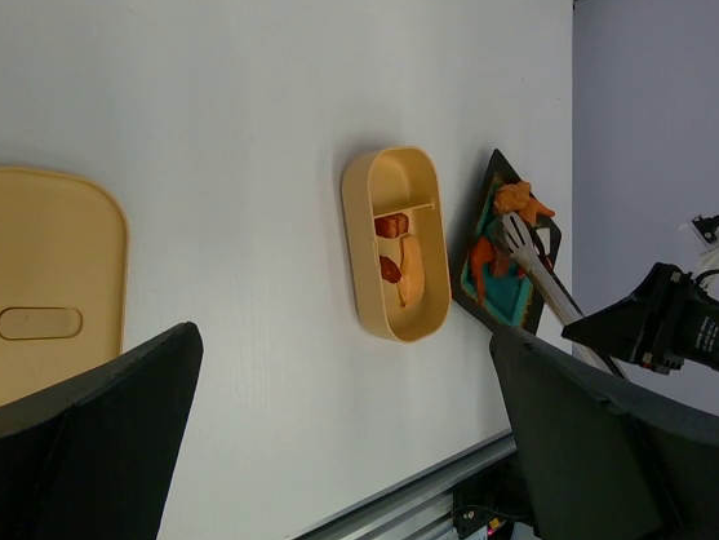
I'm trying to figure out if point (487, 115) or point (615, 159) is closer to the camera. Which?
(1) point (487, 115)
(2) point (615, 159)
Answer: 1
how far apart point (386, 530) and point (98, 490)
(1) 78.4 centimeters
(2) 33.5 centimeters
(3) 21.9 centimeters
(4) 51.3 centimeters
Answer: 4
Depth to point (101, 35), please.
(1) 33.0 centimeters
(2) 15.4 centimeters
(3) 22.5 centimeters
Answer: 1
